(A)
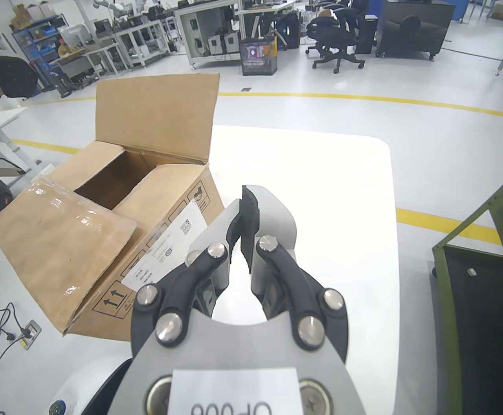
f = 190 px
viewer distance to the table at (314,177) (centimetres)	44
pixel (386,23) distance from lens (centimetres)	214
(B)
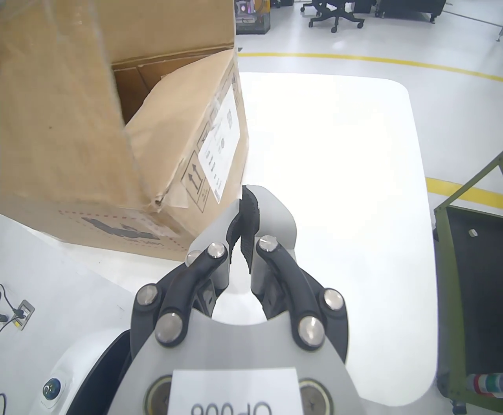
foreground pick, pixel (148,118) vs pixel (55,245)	pixel (148,118)
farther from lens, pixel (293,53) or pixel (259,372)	pixel (293,53)
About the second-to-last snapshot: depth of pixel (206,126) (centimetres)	26
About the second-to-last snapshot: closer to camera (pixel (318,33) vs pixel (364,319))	pixel (364,319)
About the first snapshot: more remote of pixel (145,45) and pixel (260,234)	pixel (145,45)
